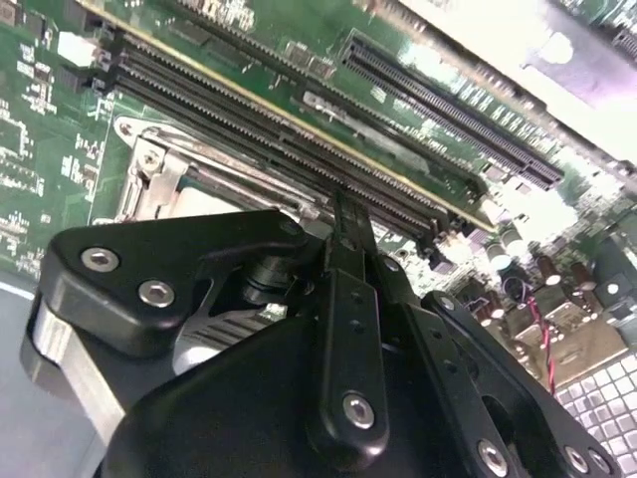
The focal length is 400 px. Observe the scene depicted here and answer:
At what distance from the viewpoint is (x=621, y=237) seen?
0.160m

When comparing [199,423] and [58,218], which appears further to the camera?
[58,218]

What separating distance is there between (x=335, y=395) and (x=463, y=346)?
0.186ft

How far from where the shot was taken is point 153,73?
5.32 inches

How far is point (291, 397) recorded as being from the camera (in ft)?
0.225

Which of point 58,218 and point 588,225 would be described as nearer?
point 588,225

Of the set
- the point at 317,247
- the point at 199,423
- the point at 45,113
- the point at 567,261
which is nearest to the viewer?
the point at 199,423

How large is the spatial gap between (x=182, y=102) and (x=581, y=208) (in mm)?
163

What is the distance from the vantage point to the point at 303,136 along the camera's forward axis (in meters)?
0.148

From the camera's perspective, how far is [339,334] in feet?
0.258

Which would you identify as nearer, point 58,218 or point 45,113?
point 45,113

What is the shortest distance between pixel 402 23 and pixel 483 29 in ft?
0.234

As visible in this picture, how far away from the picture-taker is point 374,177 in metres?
0.156

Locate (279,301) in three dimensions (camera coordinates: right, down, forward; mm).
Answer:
(-11, 19, 113)

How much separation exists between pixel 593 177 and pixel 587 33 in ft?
0.368

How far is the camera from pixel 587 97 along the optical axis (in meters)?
0.065

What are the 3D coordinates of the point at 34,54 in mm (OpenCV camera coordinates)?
(-100, -64, 138)

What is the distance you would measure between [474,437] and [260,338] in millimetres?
42

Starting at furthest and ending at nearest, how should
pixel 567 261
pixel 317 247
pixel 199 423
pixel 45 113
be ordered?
pixel 567 261 → pixel 45 113 → pixel 317 247 → pixel 199 423

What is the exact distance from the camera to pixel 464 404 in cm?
7.4

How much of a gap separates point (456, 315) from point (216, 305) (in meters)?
0.068

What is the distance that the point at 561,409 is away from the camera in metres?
0.091

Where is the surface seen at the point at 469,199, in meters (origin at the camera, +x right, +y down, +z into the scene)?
(0.053, -0.013, 0.137)
